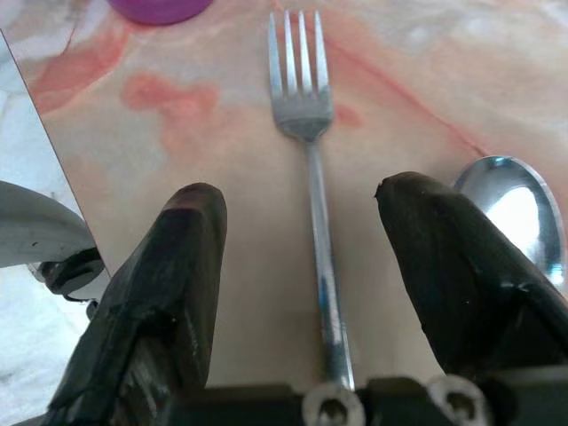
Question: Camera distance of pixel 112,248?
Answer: 0.121 metres

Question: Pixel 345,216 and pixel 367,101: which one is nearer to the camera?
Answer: Pixel 345,216

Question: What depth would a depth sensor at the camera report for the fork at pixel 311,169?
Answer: 0.128 metres

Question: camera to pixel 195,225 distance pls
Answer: 0.071 metres

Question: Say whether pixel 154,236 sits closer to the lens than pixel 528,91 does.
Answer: Yes

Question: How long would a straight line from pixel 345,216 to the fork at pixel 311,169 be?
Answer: 0.021 metres

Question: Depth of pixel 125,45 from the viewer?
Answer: 0.160 metres

